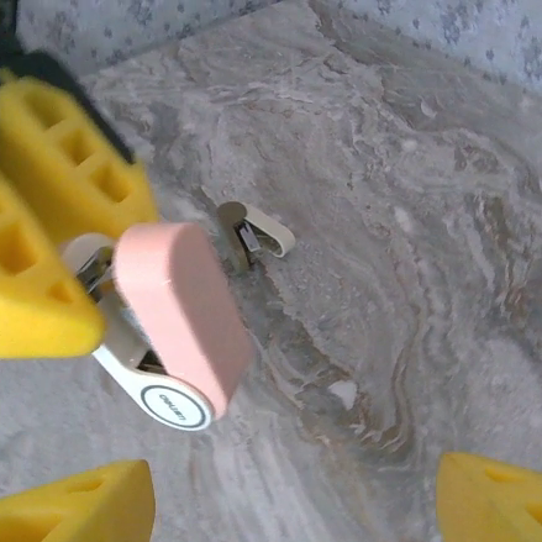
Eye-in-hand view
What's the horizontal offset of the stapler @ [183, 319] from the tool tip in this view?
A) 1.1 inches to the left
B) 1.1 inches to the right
A
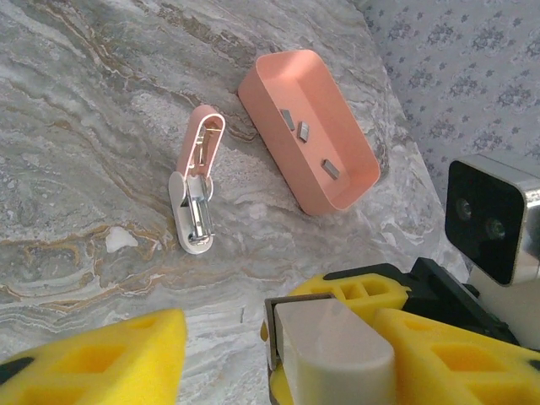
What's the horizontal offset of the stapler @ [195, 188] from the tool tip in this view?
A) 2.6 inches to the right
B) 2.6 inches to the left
B
